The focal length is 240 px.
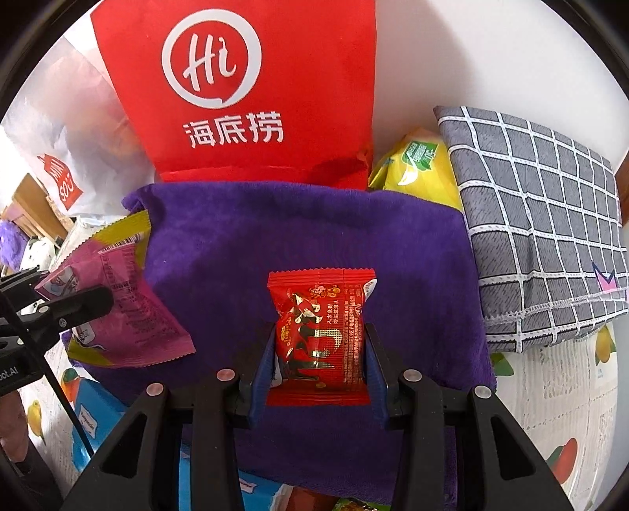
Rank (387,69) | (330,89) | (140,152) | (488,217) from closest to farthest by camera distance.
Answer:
1. (330,89)
2. (488,217)
3. (387,69)
4. (140,152)

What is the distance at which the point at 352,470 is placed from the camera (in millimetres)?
106

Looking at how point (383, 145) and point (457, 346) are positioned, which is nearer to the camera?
point (457, 346)

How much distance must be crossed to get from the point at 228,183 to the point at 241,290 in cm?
10.2

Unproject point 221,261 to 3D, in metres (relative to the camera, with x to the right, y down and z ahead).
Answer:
(-0.085, -0.005, 0.199)

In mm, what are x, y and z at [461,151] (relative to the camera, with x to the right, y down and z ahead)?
(124, -101, 168)

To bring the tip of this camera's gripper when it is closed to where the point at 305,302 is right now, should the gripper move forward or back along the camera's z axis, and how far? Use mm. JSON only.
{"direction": "back", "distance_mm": 21}

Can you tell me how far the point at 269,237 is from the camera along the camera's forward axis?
8.22 inches

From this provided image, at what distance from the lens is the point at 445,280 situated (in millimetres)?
158

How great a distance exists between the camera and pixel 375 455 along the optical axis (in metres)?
0.111

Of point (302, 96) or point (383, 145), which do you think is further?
point (383, 145)

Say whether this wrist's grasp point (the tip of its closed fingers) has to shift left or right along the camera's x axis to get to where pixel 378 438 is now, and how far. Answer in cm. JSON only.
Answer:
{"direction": "right", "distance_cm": 3.5}

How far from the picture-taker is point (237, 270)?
19.4 centimetres

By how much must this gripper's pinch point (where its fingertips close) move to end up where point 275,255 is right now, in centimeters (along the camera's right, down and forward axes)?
(-3.7, -4.6, 7.0)

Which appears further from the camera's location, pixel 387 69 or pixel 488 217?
pixel 387 69

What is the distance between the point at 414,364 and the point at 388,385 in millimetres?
85

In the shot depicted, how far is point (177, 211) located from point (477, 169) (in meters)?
0.298

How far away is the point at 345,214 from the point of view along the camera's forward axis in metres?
0.198

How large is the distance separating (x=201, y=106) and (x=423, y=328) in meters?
0.236

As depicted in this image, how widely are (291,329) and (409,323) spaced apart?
9.5 cm

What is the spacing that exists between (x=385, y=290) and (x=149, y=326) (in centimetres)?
17.5

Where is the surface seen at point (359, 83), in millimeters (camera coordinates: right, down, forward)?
(25, -118, 120)

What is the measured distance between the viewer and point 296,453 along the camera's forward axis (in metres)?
0.116

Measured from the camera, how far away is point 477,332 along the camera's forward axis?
12.6 cm

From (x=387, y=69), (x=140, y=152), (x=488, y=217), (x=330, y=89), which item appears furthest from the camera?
(x=140, y=152)

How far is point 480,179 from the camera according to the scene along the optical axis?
158 millimetres

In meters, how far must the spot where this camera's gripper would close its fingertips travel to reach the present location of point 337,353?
0.034
